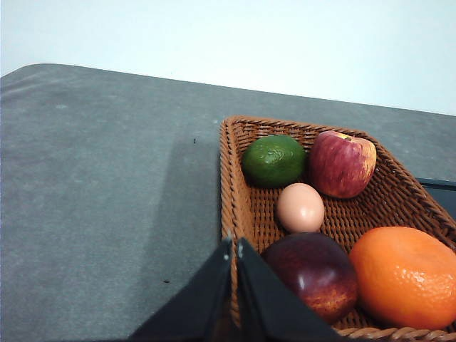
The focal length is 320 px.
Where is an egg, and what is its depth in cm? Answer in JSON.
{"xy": [300, 207], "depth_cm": 28.7}
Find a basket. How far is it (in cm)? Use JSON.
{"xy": [235, 177], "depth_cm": 27.9}
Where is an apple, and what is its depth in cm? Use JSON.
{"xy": [342, 164], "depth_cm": 33.6}
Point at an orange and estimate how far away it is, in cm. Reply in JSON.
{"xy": [403, 276], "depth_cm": 20.8}
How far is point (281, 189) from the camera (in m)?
0.371
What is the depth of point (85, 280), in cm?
24.5
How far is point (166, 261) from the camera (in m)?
0.272
